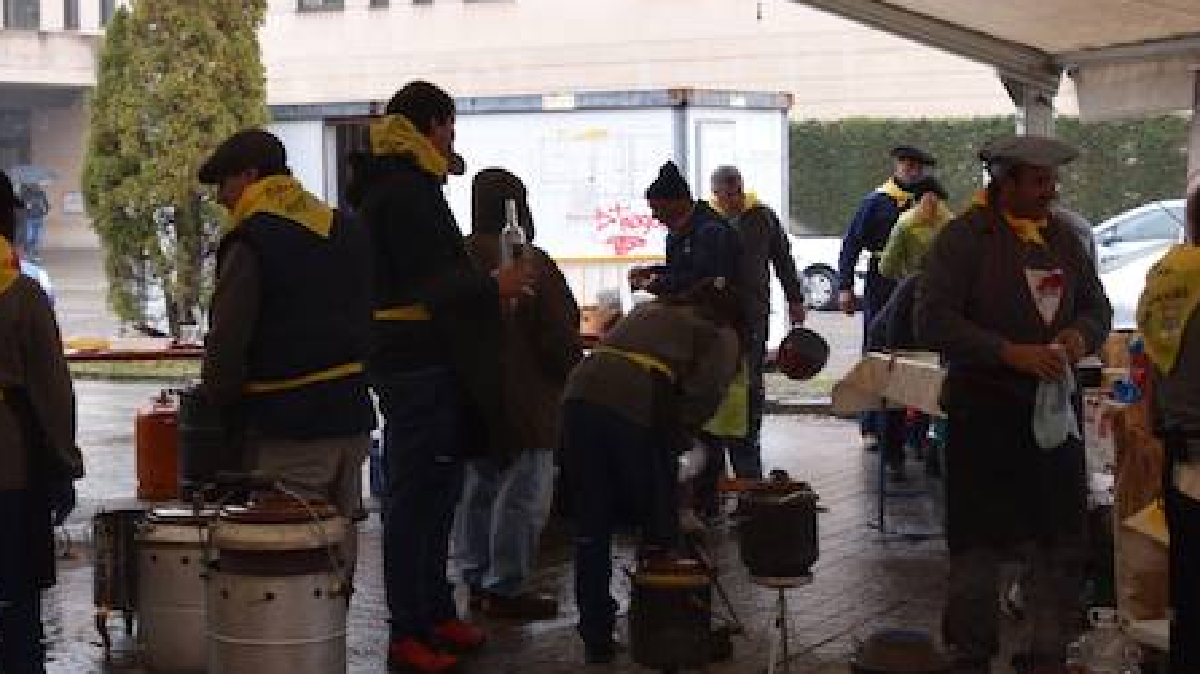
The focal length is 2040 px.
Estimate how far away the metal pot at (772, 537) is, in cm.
647.7
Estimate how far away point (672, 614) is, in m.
7.062
